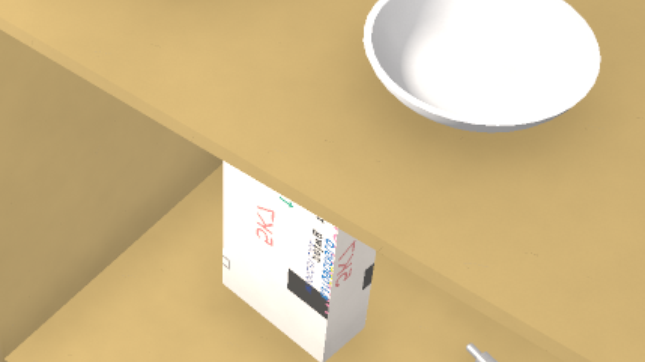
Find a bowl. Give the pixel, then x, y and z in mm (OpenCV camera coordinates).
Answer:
(481, 50), at (61, -51, 472)

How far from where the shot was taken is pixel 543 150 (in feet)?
1.45

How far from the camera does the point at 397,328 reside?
2.432 feet

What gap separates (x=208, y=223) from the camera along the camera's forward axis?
2.586 ft

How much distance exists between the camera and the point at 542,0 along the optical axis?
1.547 feet

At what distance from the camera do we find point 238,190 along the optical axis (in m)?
0.68

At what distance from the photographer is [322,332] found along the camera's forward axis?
69.8 cm

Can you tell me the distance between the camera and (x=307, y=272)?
673 mm
